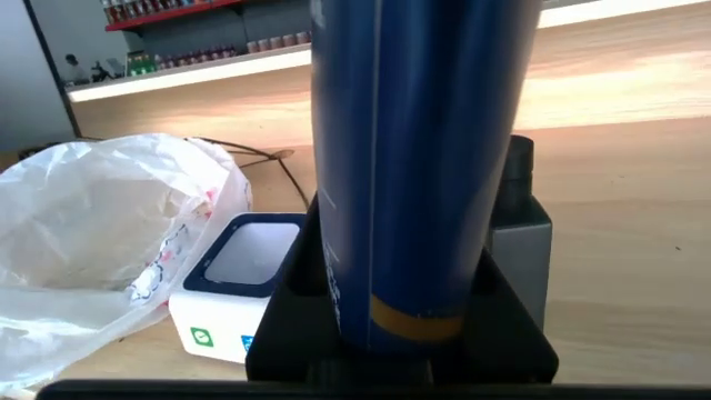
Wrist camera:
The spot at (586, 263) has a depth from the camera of 29.9 centimeters.
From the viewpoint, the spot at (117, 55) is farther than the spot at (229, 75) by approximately 184.5 centimeters.
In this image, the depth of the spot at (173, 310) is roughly 27.1 centimeters.
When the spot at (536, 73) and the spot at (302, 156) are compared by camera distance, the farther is the spot at (302, 156).
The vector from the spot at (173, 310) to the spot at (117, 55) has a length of 281.0 centimeters.
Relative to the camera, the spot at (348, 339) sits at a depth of 7.0 centimeters.
